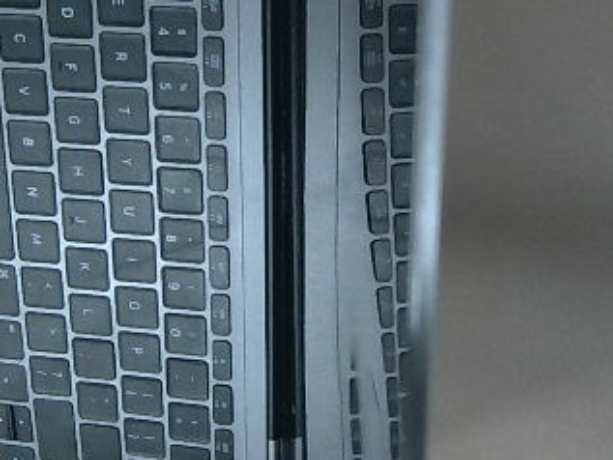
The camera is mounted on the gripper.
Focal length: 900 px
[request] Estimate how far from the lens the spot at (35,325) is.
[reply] 14.3 inches
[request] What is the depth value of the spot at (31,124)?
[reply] 13.1 inches
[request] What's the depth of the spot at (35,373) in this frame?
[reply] 14.7 inches
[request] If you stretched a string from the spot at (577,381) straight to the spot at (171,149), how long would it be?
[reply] 7.0 inches
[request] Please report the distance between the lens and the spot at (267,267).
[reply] 13.5 inches
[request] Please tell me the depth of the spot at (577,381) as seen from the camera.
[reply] 13.8 inches
